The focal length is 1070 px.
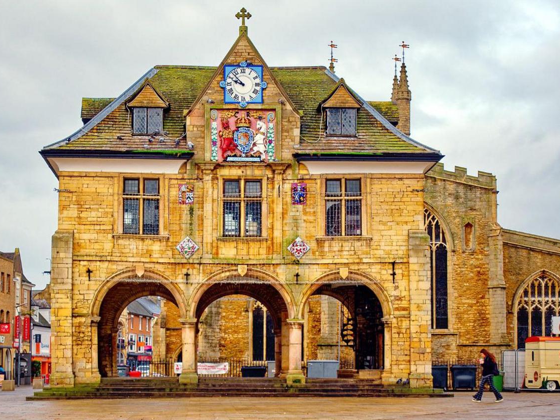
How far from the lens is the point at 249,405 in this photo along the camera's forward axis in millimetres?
28207

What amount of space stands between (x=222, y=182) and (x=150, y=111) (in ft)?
11.8

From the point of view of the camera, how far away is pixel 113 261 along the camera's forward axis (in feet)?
117

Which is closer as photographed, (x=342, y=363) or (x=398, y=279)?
(x=398, y=279)

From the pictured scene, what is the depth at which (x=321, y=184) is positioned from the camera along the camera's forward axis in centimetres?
3668

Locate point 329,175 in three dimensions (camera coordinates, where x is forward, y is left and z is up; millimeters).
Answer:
(36752, -1689, 1181)

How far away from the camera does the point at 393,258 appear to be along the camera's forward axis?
119 ft

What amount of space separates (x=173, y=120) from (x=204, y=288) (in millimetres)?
6067

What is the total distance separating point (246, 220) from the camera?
36.6 meters

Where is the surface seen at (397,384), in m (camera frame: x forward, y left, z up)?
(35.60, -3.88, -5.76)

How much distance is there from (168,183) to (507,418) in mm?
17387

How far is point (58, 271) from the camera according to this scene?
3527cm

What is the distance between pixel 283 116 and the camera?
3696cm

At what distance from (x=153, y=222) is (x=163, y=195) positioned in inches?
38.3

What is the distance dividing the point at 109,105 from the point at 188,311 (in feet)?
26.4

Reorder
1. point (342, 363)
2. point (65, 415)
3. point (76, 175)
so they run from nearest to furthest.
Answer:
point (65, 415), point (76, 175), point (342, 363)

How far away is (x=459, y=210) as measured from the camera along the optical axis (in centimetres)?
5410

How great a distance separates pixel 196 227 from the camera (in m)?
36.3

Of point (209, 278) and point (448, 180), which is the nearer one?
point (209, 278)

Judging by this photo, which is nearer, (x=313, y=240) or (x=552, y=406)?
(x=552, y=406)

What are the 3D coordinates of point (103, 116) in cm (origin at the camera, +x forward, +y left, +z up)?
(3699, 612, 324)

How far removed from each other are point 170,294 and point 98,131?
21.4ft

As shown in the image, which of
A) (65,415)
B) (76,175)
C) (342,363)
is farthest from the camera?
(342,363)
